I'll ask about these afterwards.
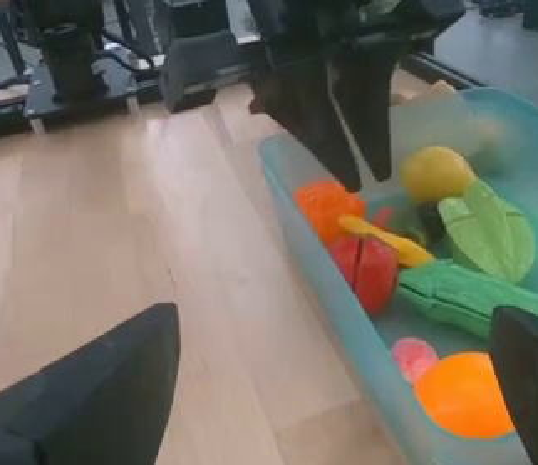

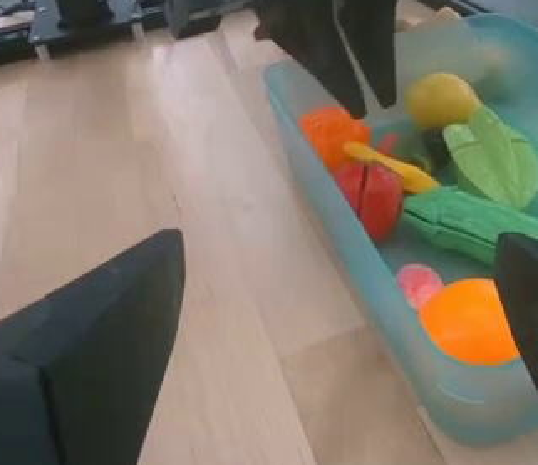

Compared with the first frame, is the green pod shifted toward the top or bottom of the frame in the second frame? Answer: Top.
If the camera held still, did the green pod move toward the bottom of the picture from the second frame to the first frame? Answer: Yes.
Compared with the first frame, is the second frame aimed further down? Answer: Yes.
